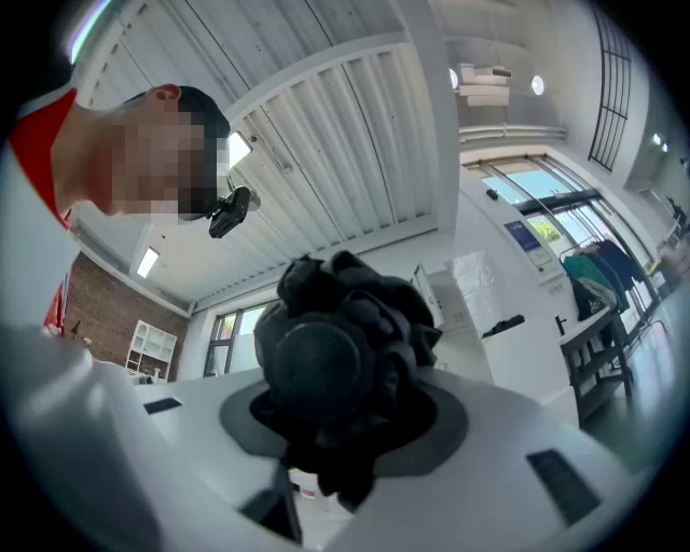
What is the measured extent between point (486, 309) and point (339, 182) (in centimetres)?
183.9

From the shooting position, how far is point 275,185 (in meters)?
1.545

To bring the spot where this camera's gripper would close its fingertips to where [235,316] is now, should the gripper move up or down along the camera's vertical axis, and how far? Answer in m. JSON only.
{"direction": "down", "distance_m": 0.837}

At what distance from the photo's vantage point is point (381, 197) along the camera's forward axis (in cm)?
181.5

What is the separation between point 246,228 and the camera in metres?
1.928

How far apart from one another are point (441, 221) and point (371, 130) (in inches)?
52.39

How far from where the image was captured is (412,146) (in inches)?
52.77

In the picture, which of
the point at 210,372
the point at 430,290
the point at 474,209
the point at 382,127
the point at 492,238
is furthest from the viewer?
the point at 210,372

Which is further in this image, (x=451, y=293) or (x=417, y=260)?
(x=417, y=260)

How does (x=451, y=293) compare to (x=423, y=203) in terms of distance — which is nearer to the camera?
(x=451, y=293)

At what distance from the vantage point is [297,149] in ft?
4.194

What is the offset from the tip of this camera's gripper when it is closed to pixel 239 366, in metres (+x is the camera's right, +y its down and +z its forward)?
(-1.937, 1.600, 2.320)

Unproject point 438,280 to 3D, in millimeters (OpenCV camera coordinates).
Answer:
(686, 40, 1121)

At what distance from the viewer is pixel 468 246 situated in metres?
1.692

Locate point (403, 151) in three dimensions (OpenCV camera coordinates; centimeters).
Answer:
(59.1, -128.2, 138.7)

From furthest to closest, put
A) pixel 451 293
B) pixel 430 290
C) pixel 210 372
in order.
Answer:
pixel 210 372, pixel 451 293, pixel 430 290

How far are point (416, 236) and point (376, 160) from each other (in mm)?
1096

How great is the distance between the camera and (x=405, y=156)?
143.1 centimetres

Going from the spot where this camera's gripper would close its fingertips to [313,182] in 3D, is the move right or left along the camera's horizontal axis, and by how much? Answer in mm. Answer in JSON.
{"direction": "left", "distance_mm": 349}

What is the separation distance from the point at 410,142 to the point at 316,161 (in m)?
0.973

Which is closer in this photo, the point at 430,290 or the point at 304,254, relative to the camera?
the point at 430,290

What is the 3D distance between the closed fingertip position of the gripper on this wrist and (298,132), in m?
1.760

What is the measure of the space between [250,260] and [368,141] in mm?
2363

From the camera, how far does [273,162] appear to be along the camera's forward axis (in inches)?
52.75

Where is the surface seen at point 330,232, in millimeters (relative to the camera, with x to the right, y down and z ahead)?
(-219, -588, 2161)

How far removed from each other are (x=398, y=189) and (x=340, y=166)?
0.728m

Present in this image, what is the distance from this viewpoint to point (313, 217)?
1.930 meters
